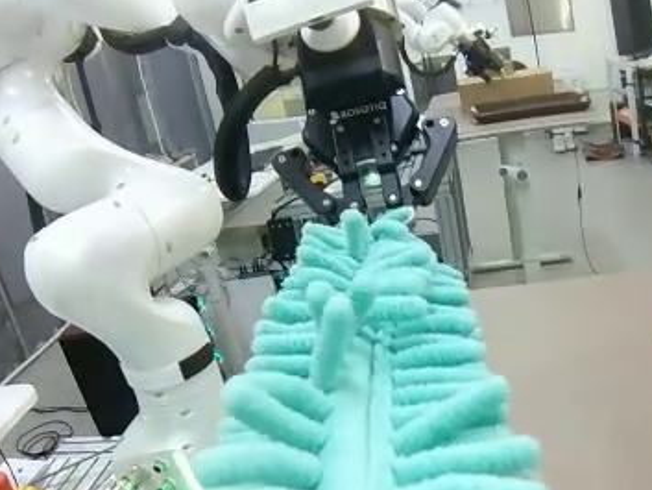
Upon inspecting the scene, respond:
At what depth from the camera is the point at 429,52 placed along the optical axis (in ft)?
7.120

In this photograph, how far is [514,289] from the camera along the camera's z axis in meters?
0.880

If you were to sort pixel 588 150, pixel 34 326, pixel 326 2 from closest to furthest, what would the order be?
pixel 326 2, pixel 34 326, pixel 588 150

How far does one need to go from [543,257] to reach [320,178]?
2.946 m

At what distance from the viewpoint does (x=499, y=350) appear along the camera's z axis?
2.404 ft

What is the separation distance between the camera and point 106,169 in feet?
2.381

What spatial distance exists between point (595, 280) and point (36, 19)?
767 millimetres

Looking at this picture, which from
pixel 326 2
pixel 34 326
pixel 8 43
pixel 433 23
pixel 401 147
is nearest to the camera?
pixel 326 2

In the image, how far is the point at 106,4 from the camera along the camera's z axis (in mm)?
641

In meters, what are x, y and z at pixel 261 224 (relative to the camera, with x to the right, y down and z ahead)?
(-0.241, -0.078, 2.471)

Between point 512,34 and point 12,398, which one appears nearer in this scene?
point 12,398

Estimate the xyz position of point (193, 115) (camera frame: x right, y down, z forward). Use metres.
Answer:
(-1.210, -1.195, 5.936)

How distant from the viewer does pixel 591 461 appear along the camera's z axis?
51.4 cm

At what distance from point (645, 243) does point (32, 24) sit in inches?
123.42

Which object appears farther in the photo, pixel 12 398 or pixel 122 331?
pixel 12 398

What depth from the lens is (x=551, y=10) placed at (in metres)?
5.577

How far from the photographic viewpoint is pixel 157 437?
0.757 m

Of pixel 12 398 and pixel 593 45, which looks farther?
pixel 593 45

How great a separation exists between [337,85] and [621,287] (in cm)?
55.8

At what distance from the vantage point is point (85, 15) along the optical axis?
653 mm

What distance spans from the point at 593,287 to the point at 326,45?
574mm

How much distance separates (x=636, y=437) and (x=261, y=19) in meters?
0.456

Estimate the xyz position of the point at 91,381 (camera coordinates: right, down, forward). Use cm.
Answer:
(-87.2, 48.7, 231.7)
